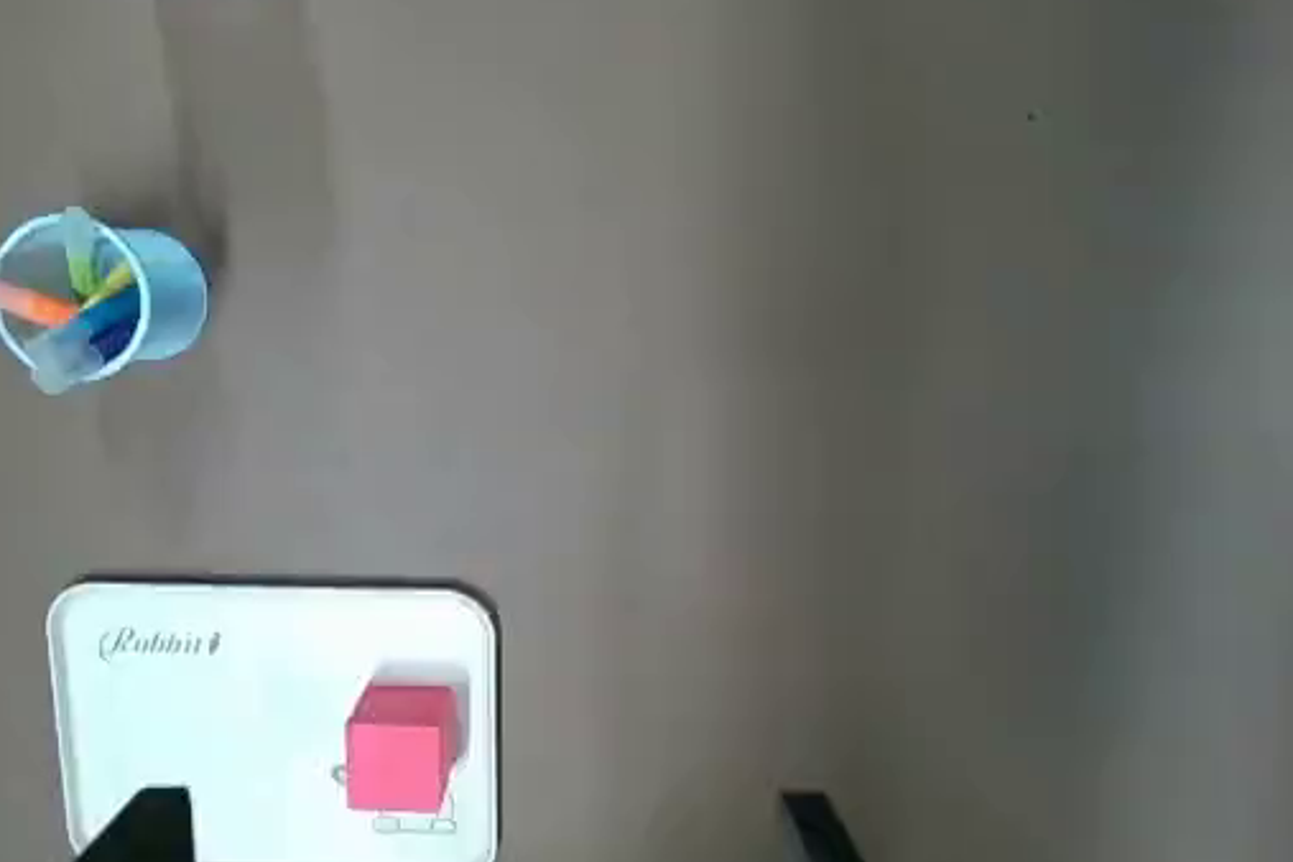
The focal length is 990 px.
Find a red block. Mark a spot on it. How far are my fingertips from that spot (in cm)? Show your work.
Where the fingertips would meet: at (490, 807), depth ≈ 15.6 cm
Red block: at (404, 725), depth ≈ 61.9 cm
Ahead = object depth - fingertip depth = 61.9 - 15.6 = 46.3 cm
Right of the fingertips ≈ -7.8 cm
Down from the fingertips ≈ 9.9 cm
Distance = √(ahead² + right² + down²) = √(46.3² + (-7.8)² + 9.9²) = 48.0 cm
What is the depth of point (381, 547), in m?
0.659
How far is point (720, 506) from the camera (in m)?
0.644
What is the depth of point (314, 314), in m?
0.629
